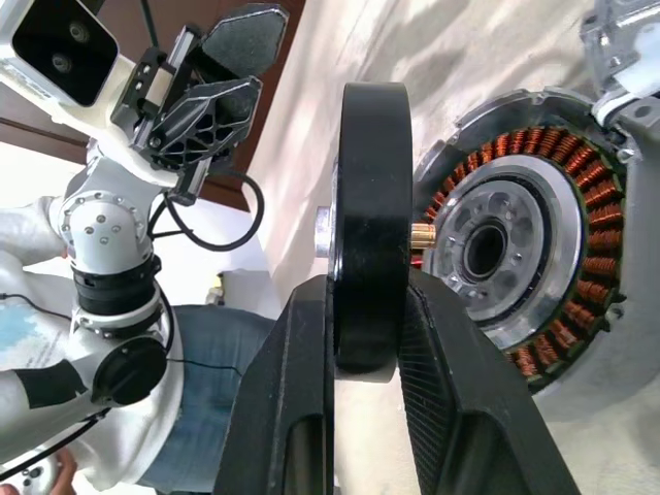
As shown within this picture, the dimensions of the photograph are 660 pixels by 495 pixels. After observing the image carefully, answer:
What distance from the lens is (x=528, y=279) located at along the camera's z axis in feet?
0.364

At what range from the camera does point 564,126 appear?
11.3 centimetres

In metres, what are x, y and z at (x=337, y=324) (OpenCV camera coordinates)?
(0.003, 0.015, 0.083)

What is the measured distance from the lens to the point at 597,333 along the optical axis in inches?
3.67

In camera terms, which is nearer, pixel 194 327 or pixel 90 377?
pixel 90 377

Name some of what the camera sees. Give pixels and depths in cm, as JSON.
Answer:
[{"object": "motor housing", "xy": [537, 249], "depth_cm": 11.1}]

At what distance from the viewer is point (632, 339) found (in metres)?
0.093

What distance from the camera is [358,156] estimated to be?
8.5 cm

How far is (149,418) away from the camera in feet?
2.297

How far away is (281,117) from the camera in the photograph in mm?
536

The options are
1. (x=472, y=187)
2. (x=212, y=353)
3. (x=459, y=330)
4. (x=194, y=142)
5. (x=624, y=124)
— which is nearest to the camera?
(x=459, y=330)

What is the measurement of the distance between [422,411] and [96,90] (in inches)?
7.91

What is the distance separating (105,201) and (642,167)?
11.03 inches

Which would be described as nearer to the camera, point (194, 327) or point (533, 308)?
point (533, 308)

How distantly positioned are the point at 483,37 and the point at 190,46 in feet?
0.485

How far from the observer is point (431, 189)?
16.3 centimetres

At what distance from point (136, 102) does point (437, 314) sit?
0.619 ft

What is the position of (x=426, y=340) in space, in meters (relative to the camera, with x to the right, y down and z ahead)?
(0.017, 0.015, 0.068)
